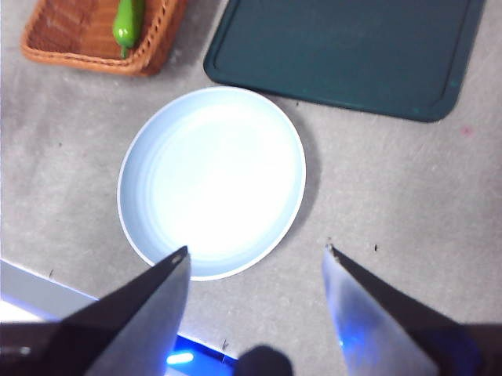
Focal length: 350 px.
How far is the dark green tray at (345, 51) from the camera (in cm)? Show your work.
Actual span ≈ 27.0 cm
Edge pixels: (204, 61), (468, 61)
Apparent span = 468 - 204 = 264 px
Depth = focal length × actual span / apparent span = 350 × 27.0 / 264 = 35.8 cm
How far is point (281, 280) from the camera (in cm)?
32.6
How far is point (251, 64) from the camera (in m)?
0.40
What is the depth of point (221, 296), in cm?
33.7
